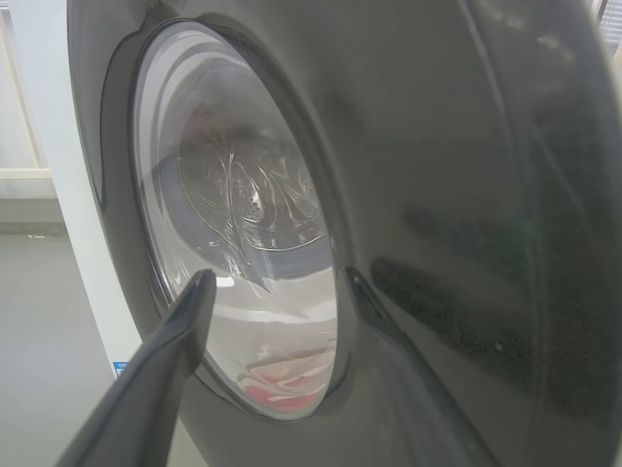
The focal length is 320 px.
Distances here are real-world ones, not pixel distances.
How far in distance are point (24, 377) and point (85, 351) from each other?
12.6cm

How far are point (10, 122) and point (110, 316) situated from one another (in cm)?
99.5

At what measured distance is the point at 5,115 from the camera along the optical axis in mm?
920

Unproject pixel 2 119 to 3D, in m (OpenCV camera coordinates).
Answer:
(-1.048, -0.391, 0.925)

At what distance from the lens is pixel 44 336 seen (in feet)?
2.36

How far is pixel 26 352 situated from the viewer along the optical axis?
0.67 meters

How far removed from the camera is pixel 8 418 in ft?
1.75

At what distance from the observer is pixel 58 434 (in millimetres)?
519

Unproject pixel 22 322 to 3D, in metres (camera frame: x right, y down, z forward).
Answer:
(-0.770, 0.240, 0.751)

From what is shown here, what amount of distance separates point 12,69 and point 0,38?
0.10 metres

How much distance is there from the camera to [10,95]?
0.89 m

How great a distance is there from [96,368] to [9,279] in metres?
0.56

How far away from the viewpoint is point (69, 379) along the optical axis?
624mm

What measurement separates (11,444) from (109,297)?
0.37 meters

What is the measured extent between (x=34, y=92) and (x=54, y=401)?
60.7cm

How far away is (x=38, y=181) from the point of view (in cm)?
107.8

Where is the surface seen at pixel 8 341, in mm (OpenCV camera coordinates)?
(-748, 271, 689)

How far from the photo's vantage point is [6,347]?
0.68 meters
